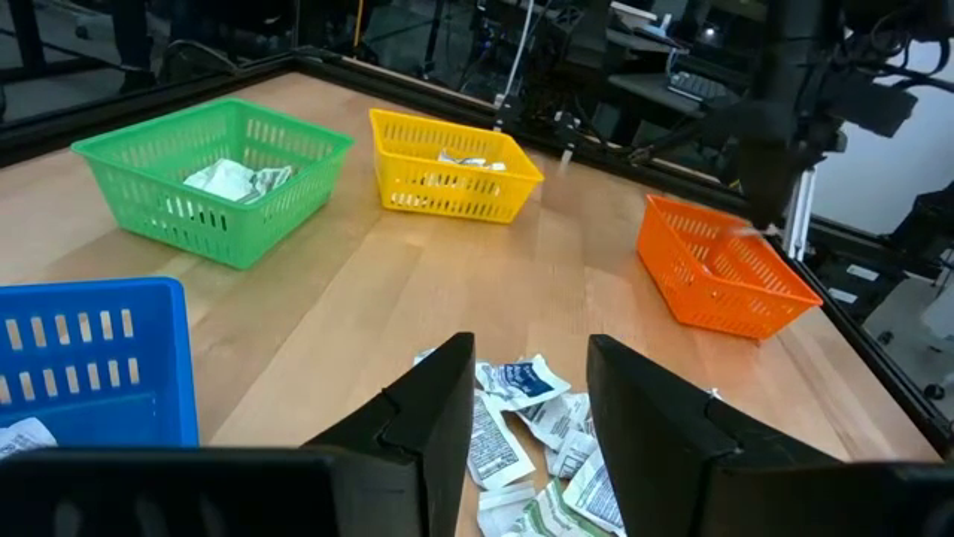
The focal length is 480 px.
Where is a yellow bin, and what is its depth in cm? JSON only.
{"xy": [425, 185], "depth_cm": 42.1}
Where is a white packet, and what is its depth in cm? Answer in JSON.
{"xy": [522, 385], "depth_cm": 28.0}
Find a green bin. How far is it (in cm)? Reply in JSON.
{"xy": [236, 236], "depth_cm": 29.3}
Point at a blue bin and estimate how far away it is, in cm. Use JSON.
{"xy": [94, 334], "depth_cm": 20.2}
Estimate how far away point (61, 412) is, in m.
0.204
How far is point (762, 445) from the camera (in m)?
0.059
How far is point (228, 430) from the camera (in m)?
0.219
